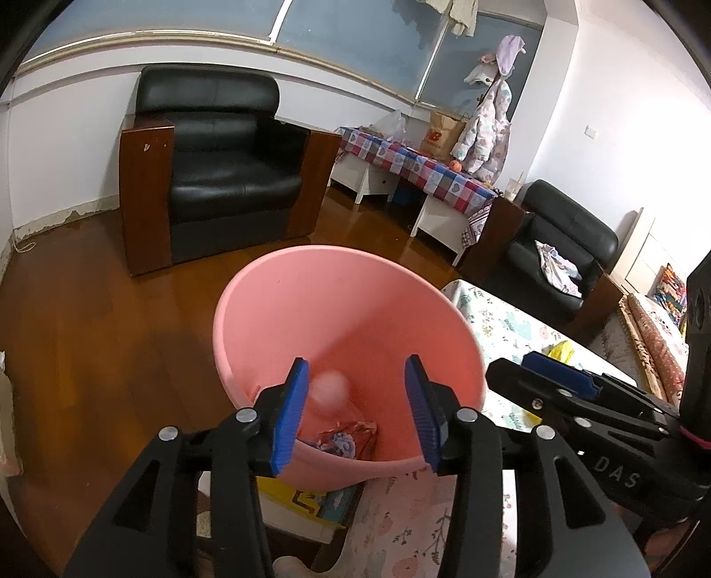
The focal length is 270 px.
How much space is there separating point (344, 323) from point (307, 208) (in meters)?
1.00

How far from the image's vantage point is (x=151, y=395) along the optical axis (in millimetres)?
535

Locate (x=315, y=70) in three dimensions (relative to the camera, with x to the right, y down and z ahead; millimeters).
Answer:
(-271, -1462, 1351)

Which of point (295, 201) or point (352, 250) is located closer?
point (352, 250)

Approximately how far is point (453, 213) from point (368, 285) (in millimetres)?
1480

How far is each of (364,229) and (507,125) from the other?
1.33m

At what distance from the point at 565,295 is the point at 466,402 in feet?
4.50

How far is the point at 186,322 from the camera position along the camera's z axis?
0.75 metres

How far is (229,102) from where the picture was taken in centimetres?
102.9

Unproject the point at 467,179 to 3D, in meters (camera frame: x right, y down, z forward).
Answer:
(0.670, -0.686, 1.464)

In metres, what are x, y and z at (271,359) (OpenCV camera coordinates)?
(-0.104, 0.082, 0.318)

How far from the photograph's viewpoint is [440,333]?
273 millimetres

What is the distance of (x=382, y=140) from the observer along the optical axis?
5.637ft

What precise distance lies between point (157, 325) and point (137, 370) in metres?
0.18

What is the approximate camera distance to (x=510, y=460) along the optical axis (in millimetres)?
62

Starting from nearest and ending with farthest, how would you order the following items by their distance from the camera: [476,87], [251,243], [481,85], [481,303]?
[481,303], [251,243], [481,85], [476,87]

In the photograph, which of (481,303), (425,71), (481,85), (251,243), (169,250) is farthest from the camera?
(425,71)

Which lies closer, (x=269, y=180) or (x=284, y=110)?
(x=269, y=180)

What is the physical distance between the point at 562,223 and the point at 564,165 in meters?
0.50

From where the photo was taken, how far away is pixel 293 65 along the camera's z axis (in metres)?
1.23

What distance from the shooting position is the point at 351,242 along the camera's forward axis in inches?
58.85

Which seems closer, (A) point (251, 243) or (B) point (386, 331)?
(B) point (386, 331)

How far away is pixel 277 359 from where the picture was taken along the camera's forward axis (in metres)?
0.33
